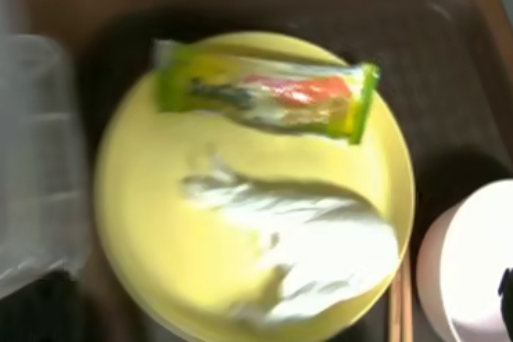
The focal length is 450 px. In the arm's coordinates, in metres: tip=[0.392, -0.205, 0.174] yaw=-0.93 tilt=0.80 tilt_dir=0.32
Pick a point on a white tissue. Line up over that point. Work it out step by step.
White tissue: pixel (329, 241)
Where the gripper would land: (190, 276)
Offset right in the image ≈ 0.073 m
Offset up in the image ≈ 0.019 m
Image right, in the arm's axes = (cos(yaw), sin(yaw)) = (cos(-0.93), sin(-0.93)) = (0.598, -0.802)
Image up, in the arm's axes = (-sin(yaw), cos(yaw)) = (0.802, 0.598)
Move = offset right × image right + offset up × image up = 0.073 × (0.598, -0.802) + 0.019 × (0.802, 0.598) = (0.059, -0.047) m
New position = tip + move = (0.392, -0.205) + (0.059, -0.047) = (0.451, -0.252) m
Length of the move = √(0.059² + (-0.047)²) = 0.075 m
Lined up to begin with (within 0.02 m)? 0.075 ≥ 0.02, so no
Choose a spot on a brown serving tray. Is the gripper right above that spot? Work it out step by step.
Brown serving tray: pixel (402, 22)
Where the gripper would land: (190, 276)
Offset right in the image ≈ 0.145 m
Offset up in the image ≈ 0.184 m
Image right, in the arm's axes = (cos(yaw), sin(yaw)) = (cos(-0.93), sin(-0.93)) = (0.598, -0.802)
Image up, in the arm's axes = (-sin(yaw), cos(yaw)) = (0.802, 0.598)
Move = offset right × image right + offset up × image up = 0.145 × (0.598, -0.802) + 0.184 × (0.802, 0.598) = (0.234, -0.006) m
New position = tip + move = (0.392, -0.205) + (0.234, -0.006) = (0.626, -0.211) m
Length of the move = √(0.234² + (-0.006)²) = 0.234 m
Lined up (within 0.02 m)? 0.234 ≥ 0.02, so no
